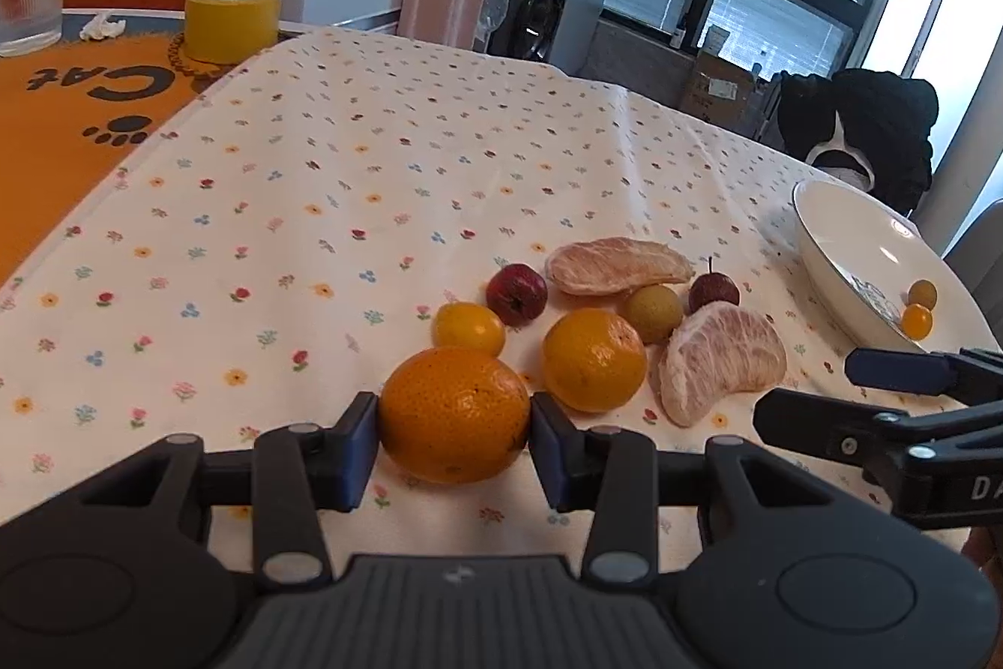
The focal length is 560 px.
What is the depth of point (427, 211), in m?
0.28
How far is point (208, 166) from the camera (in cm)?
26.4
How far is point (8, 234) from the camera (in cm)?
20.5
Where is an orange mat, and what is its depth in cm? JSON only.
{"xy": [43, 124], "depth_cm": 27.9}
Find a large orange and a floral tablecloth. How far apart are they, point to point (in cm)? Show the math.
Large orange: at (456, 415), depth ≈ 13.1 cm
Floral tablecloth: at (388, 147), depth ≈ 31.6 cm
Gap in the image plane ≈ 11.4 cm
Depth gap = 31.6 - 13.1 = 18.5 cm
Straight-line distance = √(gap in the image plane² + depth gap²) = √(11.4² + 18.5²) = 21.7 cm
